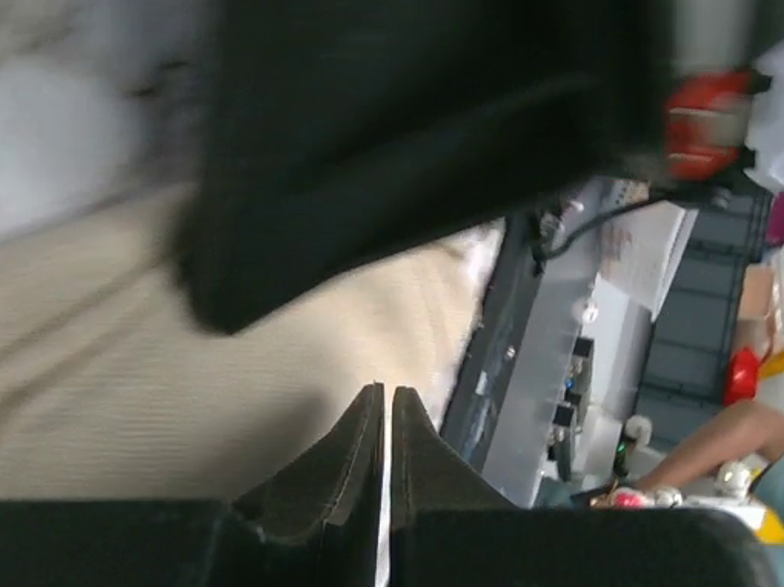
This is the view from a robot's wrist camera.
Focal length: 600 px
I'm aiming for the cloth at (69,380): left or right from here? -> left
